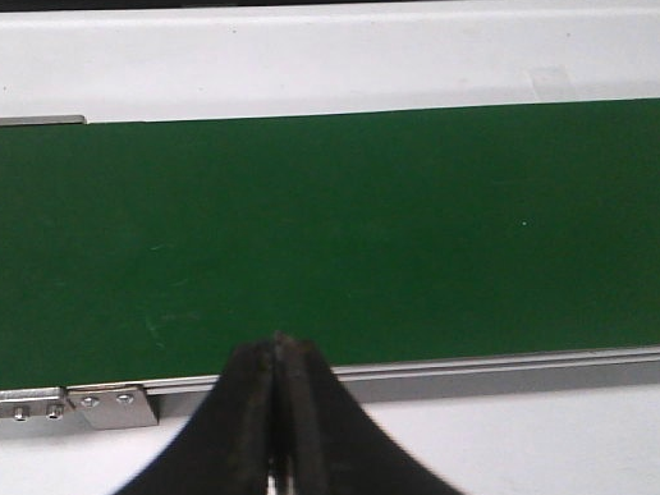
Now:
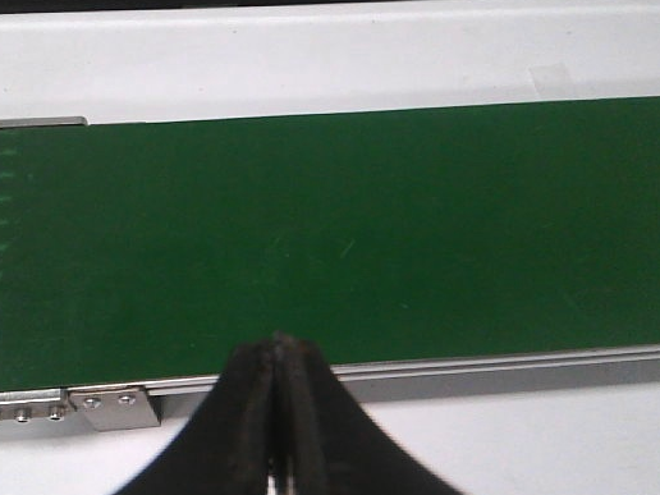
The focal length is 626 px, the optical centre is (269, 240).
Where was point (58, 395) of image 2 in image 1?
[56, 394]
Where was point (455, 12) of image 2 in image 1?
[455, 13]
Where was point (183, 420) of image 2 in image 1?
[183, 419]
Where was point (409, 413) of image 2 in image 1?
[408, 414]
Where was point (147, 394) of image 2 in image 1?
[146, 393]
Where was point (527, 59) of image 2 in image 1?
[526, 61]
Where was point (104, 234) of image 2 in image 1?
[103, 233]
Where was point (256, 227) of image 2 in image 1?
[255, 226]
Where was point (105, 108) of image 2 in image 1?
[105, 106]
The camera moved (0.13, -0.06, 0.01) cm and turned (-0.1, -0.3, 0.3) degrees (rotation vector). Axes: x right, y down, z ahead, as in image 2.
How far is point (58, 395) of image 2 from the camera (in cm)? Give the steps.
In image 1: (56, 394)
Lens distortion: small
With the camera's turn undone = (56, 394) rotated by (0.1, 0.3, -0.3) degrees = (61, 394)
Shift in x = 61 - 58 = 3 px, too small to triangulate
Estimated depth ≈ 27.7 cm
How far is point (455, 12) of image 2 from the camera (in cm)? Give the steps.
In image 1: (455, 13)
Lens distortion: small
With the camera's turn undone = (455, 13) rotated by (0.1, 0.3, -0.3) degrees = (457, 10)
Shift in x = 457 - 455 = 2 px, too small to triangulate
Estimated depth ≈ 50.1 cm
